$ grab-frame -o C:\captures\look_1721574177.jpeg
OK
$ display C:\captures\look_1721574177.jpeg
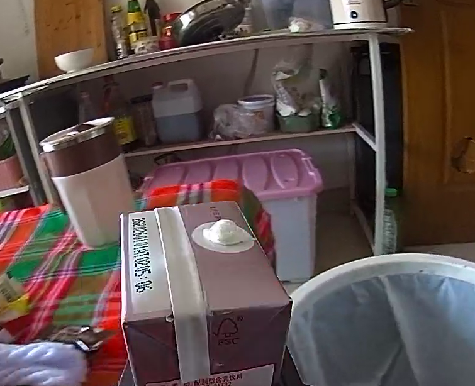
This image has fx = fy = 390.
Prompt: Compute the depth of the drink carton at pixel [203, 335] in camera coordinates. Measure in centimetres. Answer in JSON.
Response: {"answer_cm": 7.7}

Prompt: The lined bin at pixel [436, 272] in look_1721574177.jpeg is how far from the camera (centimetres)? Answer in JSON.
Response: {"answer_cm": 31.0}

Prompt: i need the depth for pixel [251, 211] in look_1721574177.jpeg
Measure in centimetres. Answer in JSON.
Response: {"answer_cm": 54.3}

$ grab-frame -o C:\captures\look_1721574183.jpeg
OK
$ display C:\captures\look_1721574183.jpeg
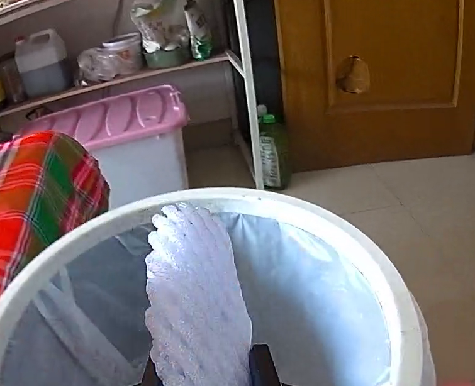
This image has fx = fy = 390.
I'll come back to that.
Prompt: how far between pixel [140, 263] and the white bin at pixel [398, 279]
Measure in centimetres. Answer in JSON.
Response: {"answer_cm": 18.4}

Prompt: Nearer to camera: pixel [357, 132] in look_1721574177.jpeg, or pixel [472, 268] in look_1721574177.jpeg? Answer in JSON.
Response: {"answer": "pixel [472, 268] in look_1721574177.jpeg"}

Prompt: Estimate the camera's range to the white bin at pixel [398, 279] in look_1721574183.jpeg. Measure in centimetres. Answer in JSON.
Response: {"answer_cm": 18.8}

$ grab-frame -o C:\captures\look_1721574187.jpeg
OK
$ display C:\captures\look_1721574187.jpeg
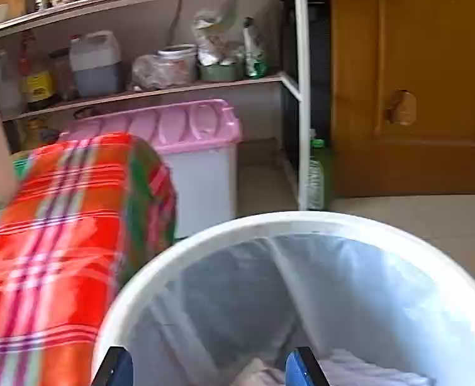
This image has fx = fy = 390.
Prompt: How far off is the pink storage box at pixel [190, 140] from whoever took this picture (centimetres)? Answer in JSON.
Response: {"answer_cm": 96.5}

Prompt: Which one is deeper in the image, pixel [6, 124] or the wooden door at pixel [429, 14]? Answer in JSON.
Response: {"answer": "pixel [6, 124]"}

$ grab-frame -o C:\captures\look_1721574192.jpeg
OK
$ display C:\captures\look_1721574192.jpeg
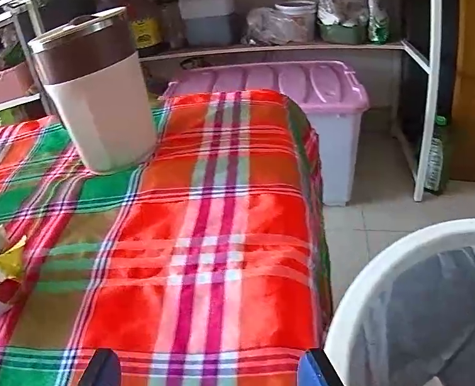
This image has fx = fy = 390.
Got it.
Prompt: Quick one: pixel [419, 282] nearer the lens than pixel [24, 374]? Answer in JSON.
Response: {"answer": false}

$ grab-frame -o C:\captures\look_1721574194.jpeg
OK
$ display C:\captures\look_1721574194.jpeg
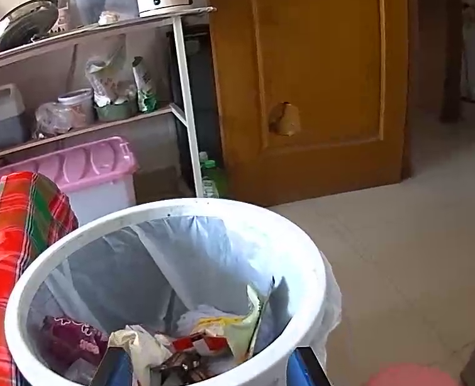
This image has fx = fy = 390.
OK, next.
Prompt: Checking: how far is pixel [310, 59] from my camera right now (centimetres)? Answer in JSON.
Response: {"answer_cm": 126.1}

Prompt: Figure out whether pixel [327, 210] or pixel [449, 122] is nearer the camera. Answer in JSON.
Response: {"answer": "pixel [327, 210]"}

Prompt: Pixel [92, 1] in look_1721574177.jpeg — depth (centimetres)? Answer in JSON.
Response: {"answer_cm": 125.1}

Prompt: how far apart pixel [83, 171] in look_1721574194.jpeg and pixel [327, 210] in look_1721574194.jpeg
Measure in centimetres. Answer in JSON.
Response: {"answer_cm": 85.2}

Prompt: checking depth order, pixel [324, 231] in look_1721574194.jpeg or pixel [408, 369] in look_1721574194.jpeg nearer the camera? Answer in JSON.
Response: {"answer": "pixel [408, 369] in look_1721574194.jpeg"}

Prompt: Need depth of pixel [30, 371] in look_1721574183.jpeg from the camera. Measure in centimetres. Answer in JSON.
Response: {"answer_cm": 19.4}

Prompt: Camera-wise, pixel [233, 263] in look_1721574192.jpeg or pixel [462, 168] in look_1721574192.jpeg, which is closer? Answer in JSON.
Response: {"answer": "pixel [233, 263] in look_1721574192.jpeg"}

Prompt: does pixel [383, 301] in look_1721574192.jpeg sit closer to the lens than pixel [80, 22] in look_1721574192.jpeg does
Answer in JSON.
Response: {"answer": true}

